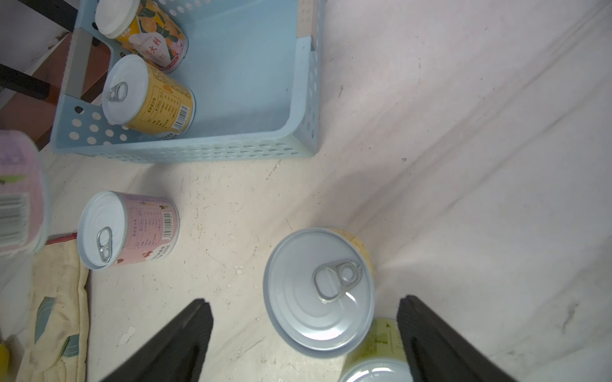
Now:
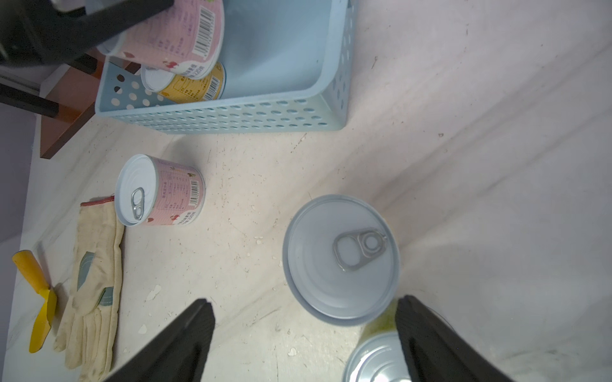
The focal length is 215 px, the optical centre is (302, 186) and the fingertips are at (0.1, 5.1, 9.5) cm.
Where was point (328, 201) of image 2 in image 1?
[305, 234]
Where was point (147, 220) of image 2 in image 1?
[116, 262]
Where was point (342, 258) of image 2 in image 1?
[321, 290]
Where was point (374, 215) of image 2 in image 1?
[349, 246]
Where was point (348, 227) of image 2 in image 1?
[325, 259]
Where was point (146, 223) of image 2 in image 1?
[115, 264]
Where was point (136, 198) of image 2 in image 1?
[102, 239]
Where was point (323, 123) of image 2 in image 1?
[295, 153]
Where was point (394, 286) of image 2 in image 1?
[371, 312]
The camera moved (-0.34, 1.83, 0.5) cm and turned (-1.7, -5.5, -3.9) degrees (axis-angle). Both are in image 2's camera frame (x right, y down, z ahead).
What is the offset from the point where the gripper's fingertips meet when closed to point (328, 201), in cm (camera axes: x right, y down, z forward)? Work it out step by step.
In image 1: (305, 234)
Lens distortion: small
With the camera's turn undone = (305, 234) rotated by (1.7, 5.5, 3.9) degrees = (323, 228)
Disparity in y = 228 - 201 = 27 px
Pixels from centre = 228 - 186 = 42 px
Depth = (focal length × move down - pixels from centre × move ahead) / disparity = (215 × 1.83 - 42 × 0.5) / 27 = (393.45 - 21) / 27 = 372.45 / 27 = 13.8 cm
Right of the camera ≈ 1.7 cm
Down from the camera ≈ 0.8 cm
From the fingertips = (right, down, depth) - fingertips = (1.7, 0.8, 13.8) - (0.1, 5.1, 9.5) = (1.6, -4.3, 4.3) cm
Between the fingers? no
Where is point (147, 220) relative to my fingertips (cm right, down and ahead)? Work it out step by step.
In image 1: (116, 262)
Lens distortion: small, but non-square pixels can throw off triangulation
Estimated depth ≈ 23.0 cm
Right of the camera ≈ -16.6 cm
Down from the camera ≈ 3.4 cm
From the fingertips = (right, down, depth) - fingertips = (-16.6, 3.4, 23.0) - (0.1, 5.1, 9.5) = (-16.7, -1.7, 13.5) cm
Between the fingers? no
